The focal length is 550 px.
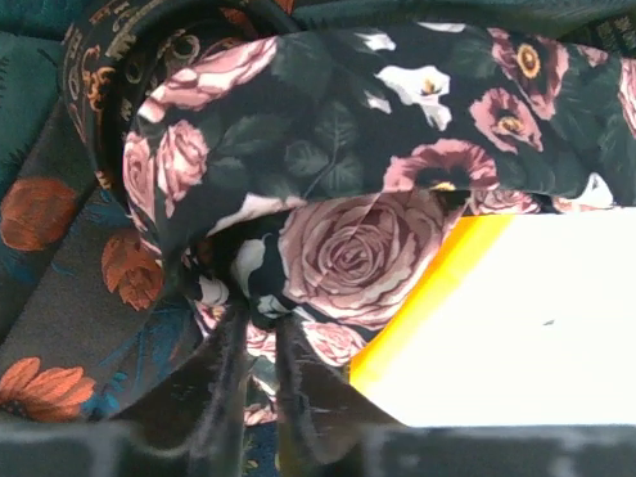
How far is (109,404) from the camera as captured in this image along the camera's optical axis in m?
0.160

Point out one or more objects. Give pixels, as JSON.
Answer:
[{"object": "rose-printed tie", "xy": [387, 194]}]

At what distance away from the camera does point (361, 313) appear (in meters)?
0.131

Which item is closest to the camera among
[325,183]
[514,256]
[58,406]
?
[325,183]

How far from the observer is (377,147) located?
96 mm

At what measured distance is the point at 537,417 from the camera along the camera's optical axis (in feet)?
0.956

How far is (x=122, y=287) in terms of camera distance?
0.156m

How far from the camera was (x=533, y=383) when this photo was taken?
0.284 meters

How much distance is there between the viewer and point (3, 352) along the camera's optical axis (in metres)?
0.143

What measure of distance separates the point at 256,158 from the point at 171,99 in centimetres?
2.0

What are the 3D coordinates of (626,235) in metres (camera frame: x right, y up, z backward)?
(0.142, 0.001, -0.268)

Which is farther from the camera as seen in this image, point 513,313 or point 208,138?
point 513,313

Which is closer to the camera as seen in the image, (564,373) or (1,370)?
(1,370)

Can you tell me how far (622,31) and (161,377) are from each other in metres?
0.155

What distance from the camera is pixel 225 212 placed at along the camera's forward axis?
9.5 cm

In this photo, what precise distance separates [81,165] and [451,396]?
20.7 cm

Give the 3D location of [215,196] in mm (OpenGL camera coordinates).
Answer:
(-18, 7, -95)

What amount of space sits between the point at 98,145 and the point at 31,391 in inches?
3.12
